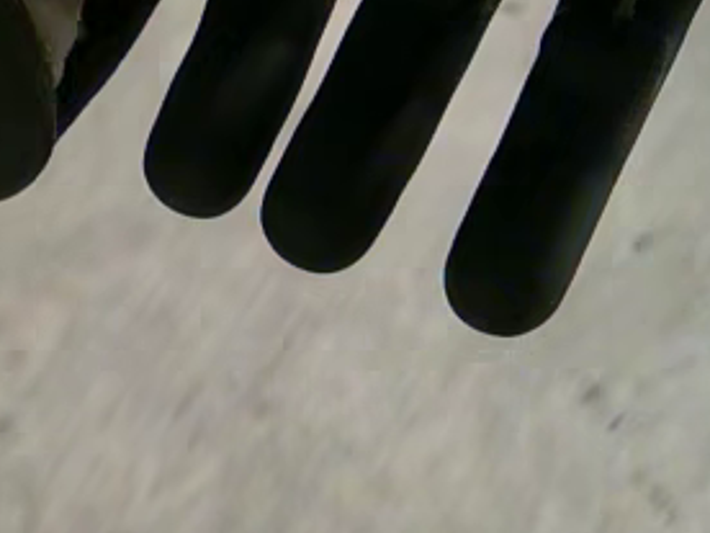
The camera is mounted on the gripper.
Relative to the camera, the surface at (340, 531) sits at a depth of 0.589 m.
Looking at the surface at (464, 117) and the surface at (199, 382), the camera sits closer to the surface at (199, 382).
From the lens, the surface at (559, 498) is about 0.632 m away.
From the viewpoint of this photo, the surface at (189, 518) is 0.564 m away.
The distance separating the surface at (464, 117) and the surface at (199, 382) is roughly 0.250 m.
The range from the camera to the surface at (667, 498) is 0.651 m.
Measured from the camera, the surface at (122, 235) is 0.601 m away.
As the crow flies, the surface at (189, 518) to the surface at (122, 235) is 0.172 m.
